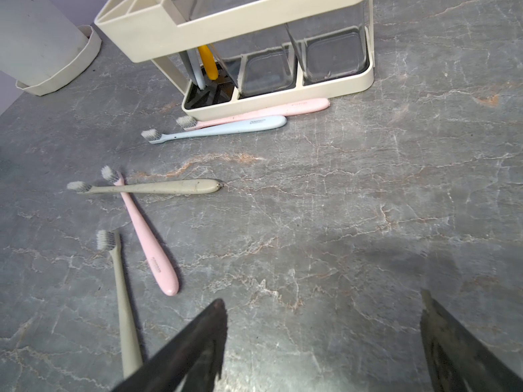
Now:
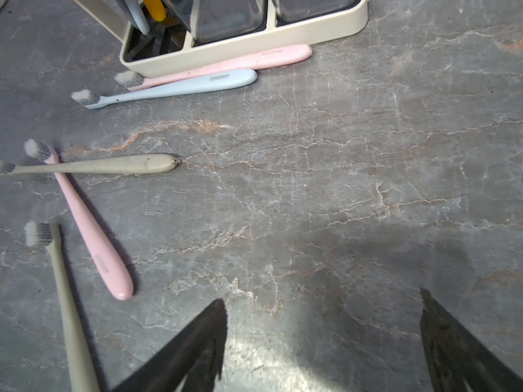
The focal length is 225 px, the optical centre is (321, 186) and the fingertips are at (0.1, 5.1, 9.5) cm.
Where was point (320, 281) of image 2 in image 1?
[334, 283]
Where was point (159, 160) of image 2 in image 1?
[206, 184]
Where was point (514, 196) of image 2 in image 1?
[492, 216]
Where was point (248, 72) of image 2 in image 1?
[280, 118]
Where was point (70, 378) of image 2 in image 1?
[122, 363]
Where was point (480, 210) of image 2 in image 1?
[464, 227]
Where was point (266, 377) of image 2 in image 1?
[287, 363]
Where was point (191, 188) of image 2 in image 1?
[230, 206]
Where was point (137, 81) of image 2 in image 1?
[193, 123]
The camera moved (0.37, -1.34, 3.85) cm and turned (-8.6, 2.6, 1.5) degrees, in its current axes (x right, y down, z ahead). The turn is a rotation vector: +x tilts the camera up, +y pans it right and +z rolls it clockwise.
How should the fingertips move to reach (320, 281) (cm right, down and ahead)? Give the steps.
In image 1: (334, 283)
Lens distortion: small
With the camera's turn undone = (334, 283) rotated by (8.6, -2.6, -1.5) degrees = (325, 245)
Parallax in y = 245 − 281 = -36 px
Pixels from centre = 245 − 186 = 59 px
Depth = (focal length × move down − pixels from centre × move ahead) ÷ parallax = (225 × (-1.34) − 59 × 3.85) ÷ (-36) = (-301.5 − 227.15) ÷ (-36) = -528.65 ÷ (-36) = 14.7 cm
Right of the camera ≈ -0.1 cm
Down from the camera ≈ 5.8 cm
From the fingertips = (right, down, depth) − fingertips = (-0.1, 5.8, 14.7) − (0.1, 5.1, 9.5) = (-0.2, 0.7, 5.2) cm
Between the fingers? no
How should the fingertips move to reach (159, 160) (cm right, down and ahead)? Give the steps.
In image 1: (206, 184)
Lens distortion: small
With the camera's turn undone = (206, 184) rotated by (8.6, -2.6, -1.5) degrees = (191, 153)
Parallax in x = 191 − 159 = 32 px
Pixels from centre = 191 − 321 = -130 px
Depth = (focal length × move right − pixels from centre × move ahead) ÷ parallax = (225 × 0.37 − (-130) × 3.85) ÷ 32 = (83.25 − (-500.5)) ÷ 32 = 583.75 ÷ 32 = 18.2 cm
Right of the camera ≈ -13.2 cm
Down from the camera ≈ -1.9 cm
From the fingertips = (right, down, depth) − fingertips = (-13.2, -1.9, 18.2) − (0.1, 5.1, 9.5) = (-13.3, -7.0, 8.7) cm
Between the fingers? no
